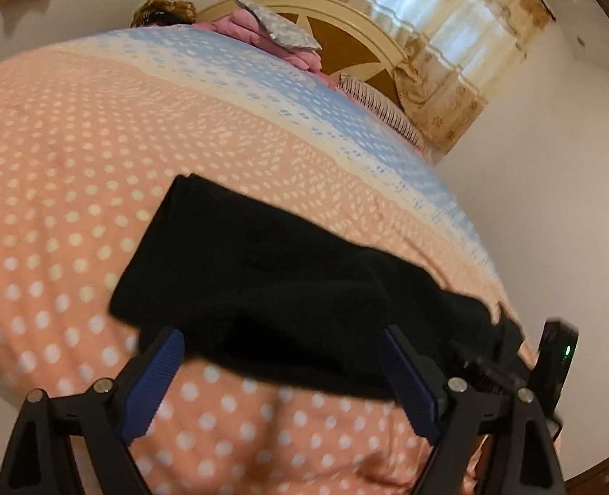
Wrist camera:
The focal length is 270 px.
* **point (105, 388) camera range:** 2 inches
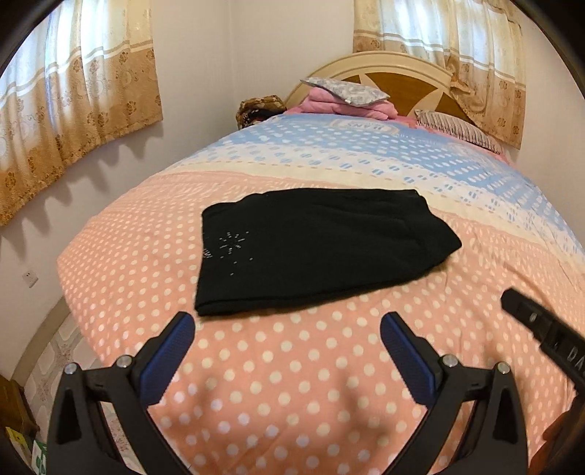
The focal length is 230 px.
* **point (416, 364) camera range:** 3 inches
